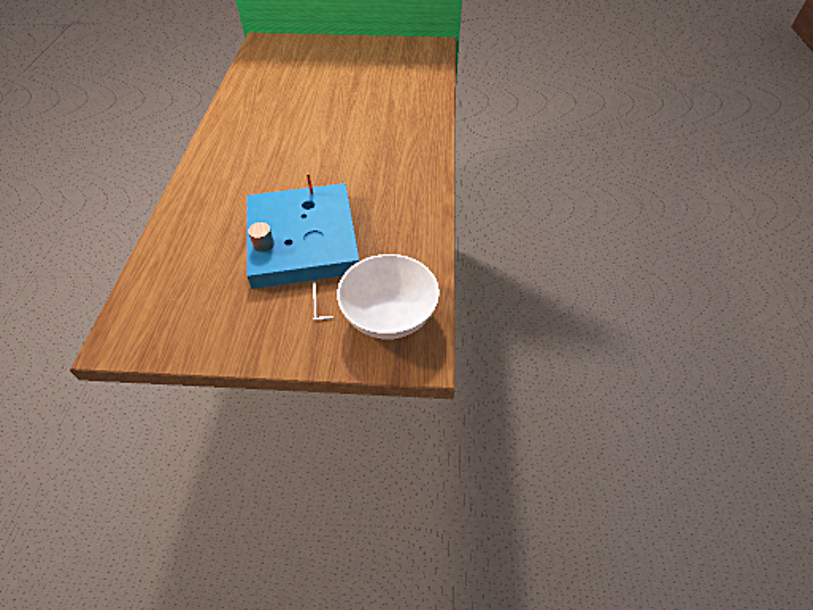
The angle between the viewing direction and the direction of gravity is 38°.
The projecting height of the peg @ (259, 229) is 3.1 cm.
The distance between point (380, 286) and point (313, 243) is 13.0 cm.
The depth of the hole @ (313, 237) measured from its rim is 0.3 cm.
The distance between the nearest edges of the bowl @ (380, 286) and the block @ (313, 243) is 2.8 cm.
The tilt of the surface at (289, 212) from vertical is 90°.
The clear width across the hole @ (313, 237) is 3.2 cm.
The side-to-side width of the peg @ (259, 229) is 3.2 cm.
